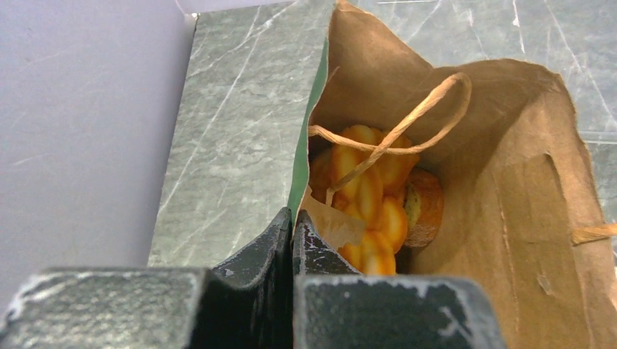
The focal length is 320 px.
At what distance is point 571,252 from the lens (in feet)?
0.472

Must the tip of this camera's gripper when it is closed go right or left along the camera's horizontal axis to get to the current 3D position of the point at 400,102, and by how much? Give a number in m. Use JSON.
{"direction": "right", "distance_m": 0.061}

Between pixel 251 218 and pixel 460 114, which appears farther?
pixel 251 218

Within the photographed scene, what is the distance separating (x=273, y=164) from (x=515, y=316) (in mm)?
325

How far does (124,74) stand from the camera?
0.429 m

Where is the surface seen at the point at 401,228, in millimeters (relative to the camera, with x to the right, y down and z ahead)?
(71, 39, 235)

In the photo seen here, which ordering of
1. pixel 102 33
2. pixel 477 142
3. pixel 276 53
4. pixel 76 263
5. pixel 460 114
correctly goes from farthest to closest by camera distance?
1. pixel 276 53
2. pixel 102 33
3. pixel 76 263
4. pixel 477 142
5. pixel 460 114

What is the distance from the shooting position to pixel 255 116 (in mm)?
469

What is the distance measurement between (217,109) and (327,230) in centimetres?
37.2

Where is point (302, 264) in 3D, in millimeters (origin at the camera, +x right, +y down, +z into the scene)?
(-1, 23, 83)

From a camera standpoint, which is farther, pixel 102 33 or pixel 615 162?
pixel 102 33

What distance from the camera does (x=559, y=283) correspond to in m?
0.150

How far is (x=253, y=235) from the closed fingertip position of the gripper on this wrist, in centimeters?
27.6

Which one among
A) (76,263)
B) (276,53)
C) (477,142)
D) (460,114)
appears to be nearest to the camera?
(460,114)

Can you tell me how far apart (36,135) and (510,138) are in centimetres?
41.2

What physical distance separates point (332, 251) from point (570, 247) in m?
0.126

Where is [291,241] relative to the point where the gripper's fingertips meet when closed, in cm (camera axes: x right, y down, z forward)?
(0.1, 0.5, -4.2)

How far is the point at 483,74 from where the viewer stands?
6.15 inches

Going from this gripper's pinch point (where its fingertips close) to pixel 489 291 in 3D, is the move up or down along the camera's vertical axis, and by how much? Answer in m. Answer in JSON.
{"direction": "down", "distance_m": 0.054}

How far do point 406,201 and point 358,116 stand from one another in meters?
0.084

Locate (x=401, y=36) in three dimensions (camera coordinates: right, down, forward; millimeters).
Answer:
(139, -207, 461)

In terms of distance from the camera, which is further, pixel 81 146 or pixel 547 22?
pixel 547 22

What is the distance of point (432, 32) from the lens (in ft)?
1.489

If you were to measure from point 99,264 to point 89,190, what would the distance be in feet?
0.299

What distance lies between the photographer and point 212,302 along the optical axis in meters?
0.038

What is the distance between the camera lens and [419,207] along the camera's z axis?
0.240m

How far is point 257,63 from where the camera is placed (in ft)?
1.640
